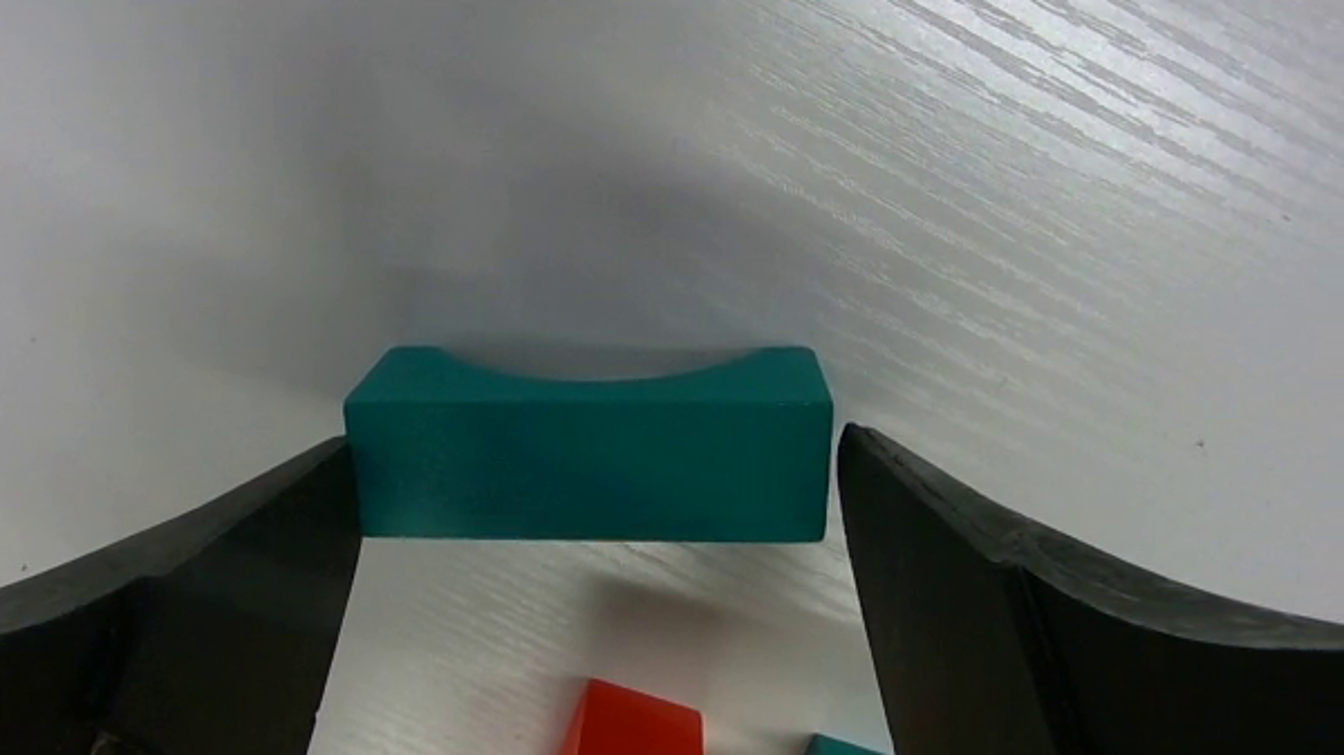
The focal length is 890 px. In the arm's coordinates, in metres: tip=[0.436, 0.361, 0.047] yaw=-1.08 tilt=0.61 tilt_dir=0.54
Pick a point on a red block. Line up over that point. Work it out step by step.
Red block: pixel (632, 749)
Going straight down, the gripper lands at: (602, 450)
Error right in the picture ≈ 0.005 m
Error up in the picture ≈ -0.061 m
Picture right, in the arm's axes = (cos(yaw), sin(yaw)) = (cos(-1.08), sin(-1.08)) = (0.471, -0.882)
Picture up, in the arm's axes = (-sin(yaw), cos(yaw)) = (0.882, 0.471)
Move = error right × picture right + error up × picture up = 0.005 × (0.471, -0.882) + (-0.061) × (0.882, 0.471) = (-0.051, -0.033) m
Goal = tip + move = (0.436, 0.361) + (-0.051, -0.033) = (0.385, 0.328) m
Distance to move = √((-0.051)² + (-0.033)²) = 0.061 m
Lined up before moving (within 0.02 m)? 0.061 ≥ 0.02, so no
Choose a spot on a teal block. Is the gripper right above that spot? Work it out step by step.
Teal block: pixel (711, 453)
Going straight down, the gripper lands at: (602, 450)
Error right in the picture ≈ 0.018 m
Error up in the picture ≈ 0.005 m
Picture right, in the arm's axes = (cos(yaw), sin(yaw)) = (cos(-1.08), sin(-1.08)) = (0.471, -0.882)
Picture up, in the arm's axes = (-sin(yaw), cos(yaw)) = (0.882, 0.471)
Move = error right × picture right + error up × picture up = 0.018 × (0.471, -0.882) + 0.005 × (0.882, 0.471) = (0.013, -0.014) m
Goal = tip + move = (0.436, 0.361) + (0.013, -0.014) = (0.449, 0.347) m
Distance to move = √(0.013² + (-0.014)²) = 0.019 m
Lined up (within 0.02 m)? 0.019 < 0.02, so yes
